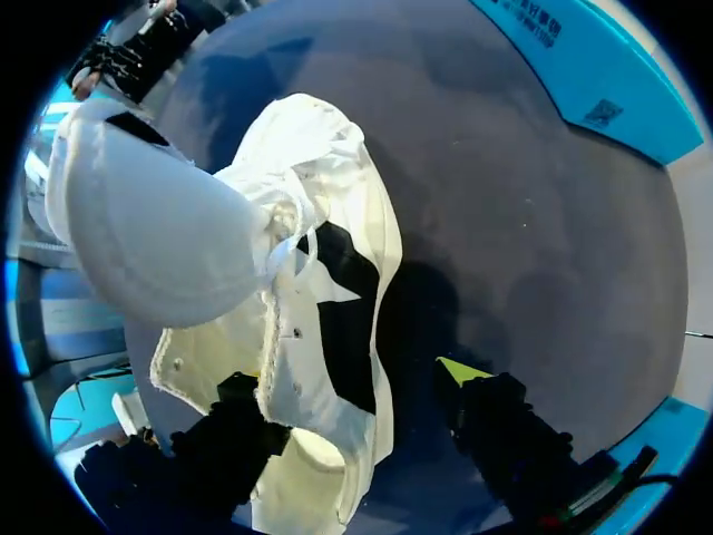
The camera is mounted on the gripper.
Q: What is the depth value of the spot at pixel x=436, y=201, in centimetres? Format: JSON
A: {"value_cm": 16.0}
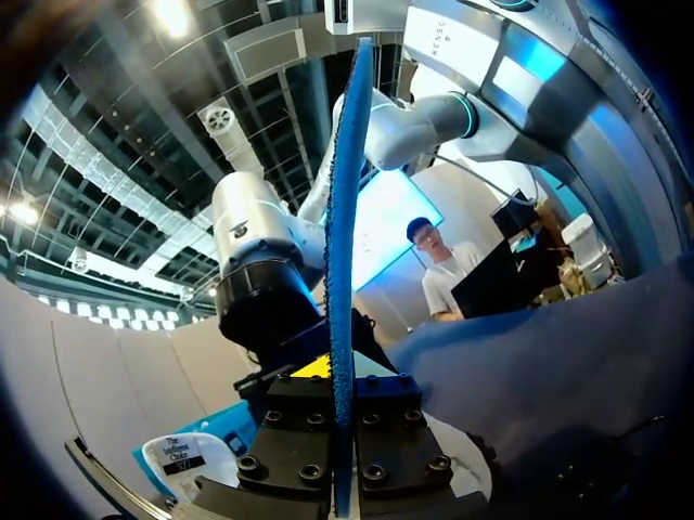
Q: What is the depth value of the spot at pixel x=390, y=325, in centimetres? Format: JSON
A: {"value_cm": 212.2}
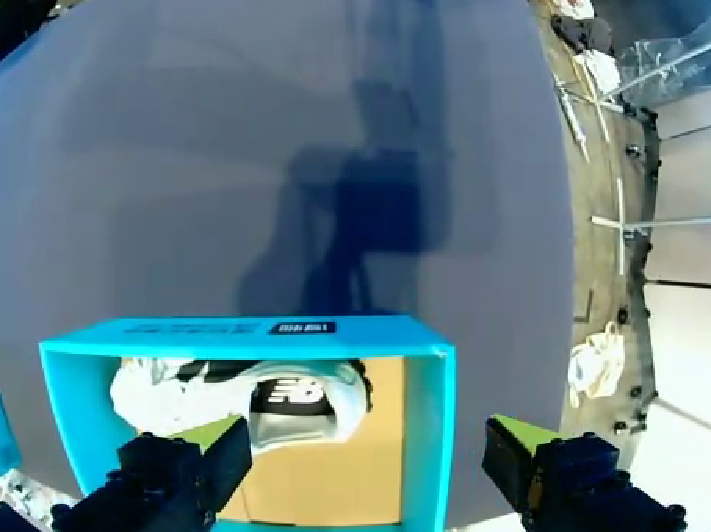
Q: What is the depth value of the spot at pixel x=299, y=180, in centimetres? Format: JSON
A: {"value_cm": 35.3}
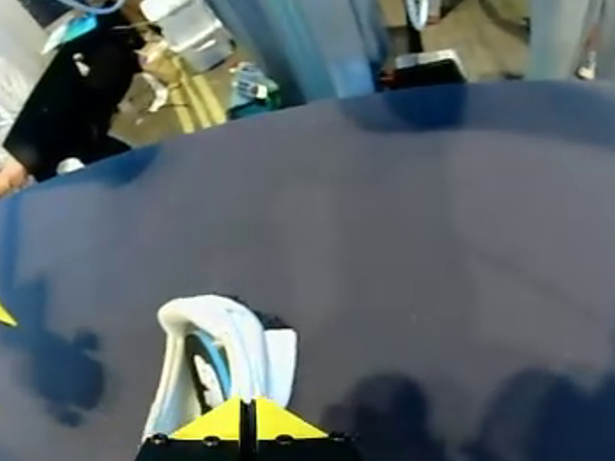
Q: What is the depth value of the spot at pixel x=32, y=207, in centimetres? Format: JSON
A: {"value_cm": 58.4}
